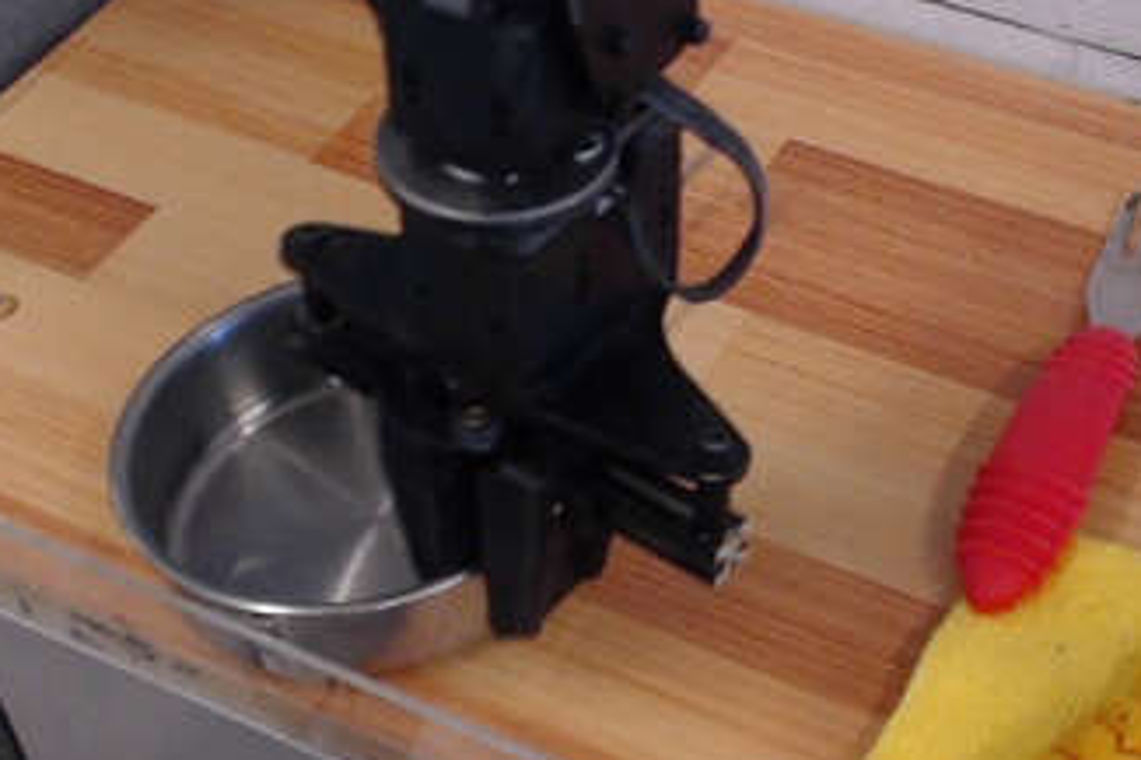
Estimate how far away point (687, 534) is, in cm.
37.4
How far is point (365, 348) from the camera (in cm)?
40.4
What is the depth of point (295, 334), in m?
0.41
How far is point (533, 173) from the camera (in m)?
0.34
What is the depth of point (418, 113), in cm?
34.0
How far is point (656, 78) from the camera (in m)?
0.35
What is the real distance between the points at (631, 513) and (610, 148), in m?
0.07
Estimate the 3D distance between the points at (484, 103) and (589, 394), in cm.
6.3
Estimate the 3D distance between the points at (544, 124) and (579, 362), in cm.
5.9
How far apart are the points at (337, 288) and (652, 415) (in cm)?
6.6
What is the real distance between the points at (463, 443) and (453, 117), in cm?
8.3
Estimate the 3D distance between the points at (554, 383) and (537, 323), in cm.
1.7
